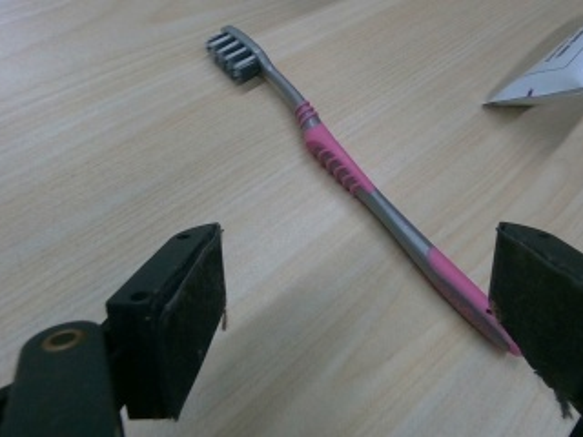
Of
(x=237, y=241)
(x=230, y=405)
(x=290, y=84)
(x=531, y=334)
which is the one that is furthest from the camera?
(x=290, y=84)

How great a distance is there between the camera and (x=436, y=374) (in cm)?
12.9

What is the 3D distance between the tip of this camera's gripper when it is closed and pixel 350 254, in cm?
3.6

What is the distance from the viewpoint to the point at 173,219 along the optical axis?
146mm

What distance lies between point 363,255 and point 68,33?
0.533 ft

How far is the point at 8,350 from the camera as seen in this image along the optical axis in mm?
122

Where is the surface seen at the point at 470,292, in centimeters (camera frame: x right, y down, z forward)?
(6.4, 2.6, 13.4)

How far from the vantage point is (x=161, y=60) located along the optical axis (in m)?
0.181

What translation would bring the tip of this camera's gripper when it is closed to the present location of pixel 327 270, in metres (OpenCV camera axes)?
(-0.008, 0.012, 0.031)

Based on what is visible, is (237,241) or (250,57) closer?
(237,241)

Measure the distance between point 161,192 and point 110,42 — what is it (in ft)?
0.273

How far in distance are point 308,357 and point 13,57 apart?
17.1cm

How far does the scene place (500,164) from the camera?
0.174 metres

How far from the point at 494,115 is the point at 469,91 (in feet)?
0.059

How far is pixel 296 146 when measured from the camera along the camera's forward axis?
0.167 m

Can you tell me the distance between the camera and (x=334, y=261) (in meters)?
0.144

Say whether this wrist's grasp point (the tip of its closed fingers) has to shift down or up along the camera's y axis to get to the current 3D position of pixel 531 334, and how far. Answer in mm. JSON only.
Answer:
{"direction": "down", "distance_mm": 18}

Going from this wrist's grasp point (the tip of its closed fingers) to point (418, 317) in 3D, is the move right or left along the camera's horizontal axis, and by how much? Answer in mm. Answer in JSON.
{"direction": "right", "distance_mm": 25}

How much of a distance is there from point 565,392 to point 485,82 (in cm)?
17.6

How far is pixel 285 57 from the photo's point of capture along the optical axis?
0.191m

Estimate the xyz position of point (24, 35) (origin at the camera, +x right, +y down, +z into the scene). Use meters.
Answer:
(-0.115, -0.079, 0.180)

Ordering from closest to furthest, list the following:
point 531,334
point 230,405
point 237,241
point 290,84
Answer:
point 531,334 < point 230,405 < point 237,241 < point 290,84

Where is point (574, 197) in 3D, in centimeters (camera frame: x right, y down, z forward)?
(13.1, -1.0, 17.0)

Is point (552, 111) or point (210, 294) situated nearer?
point (210, 294)

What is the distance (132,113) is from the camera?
0.544ft

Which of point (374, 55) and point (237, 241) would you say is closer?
point (237, 241)

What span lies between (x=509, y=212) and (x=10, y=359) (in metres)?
0.185
